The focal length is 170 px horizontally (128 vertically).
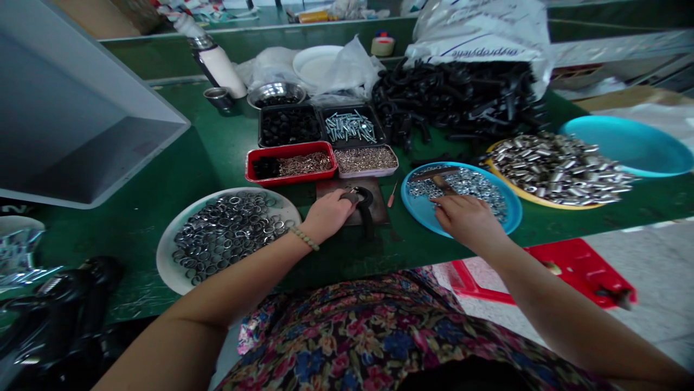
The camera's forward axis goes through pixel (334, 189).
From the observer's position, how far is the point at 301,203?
39.4 cm

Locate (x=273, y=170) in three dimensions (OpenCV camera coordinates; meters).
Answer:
(-0.153, -0.064, 0.414)

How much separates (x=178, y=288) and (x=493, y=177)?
0.715 metres

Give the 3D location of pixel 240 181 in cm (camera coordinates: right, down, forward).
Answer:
(-25.0, -3.1, 44.0)

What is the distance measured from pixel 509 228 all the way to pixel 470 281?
0.788 metres

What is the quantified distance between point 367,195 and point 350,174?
0.272 feet

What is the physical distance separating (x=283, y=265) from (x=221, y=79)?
814mm

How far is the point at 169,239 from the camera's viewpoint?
1.103 ft

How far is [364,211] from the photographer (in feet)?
1.165

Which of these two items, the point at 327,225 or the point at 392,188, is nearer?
the point at 327,225

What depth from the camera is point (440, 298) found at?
13.37 inches

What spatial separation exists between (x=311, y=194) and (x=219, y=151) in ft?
1.107

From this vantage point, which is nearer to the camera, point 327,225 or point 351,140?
point 327,225

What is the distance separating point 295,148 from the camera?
407mm

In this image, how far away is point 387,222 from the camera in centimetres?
35.9

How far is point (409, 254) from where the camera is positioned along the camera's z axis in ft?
1.084

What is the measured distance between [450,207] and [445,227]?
0.048 m

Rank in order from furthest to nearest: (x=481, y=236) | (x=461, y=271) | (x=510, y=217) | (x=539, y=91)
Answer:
(x=461, y=271) > (x=539, y=91) > (x=510, y=217) > (x=481, y=236)

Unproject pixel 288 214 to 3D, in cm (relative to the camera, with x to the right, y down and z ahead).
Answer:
(-10.7, 7.3, 37.5)

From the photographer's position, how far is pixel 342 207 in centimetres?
28.4

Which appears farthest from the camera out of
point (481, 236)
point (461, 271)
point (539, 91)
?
point (461, 271)

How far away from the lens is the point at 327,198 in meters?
0.302

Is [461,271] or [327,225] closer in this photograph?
[327,225]
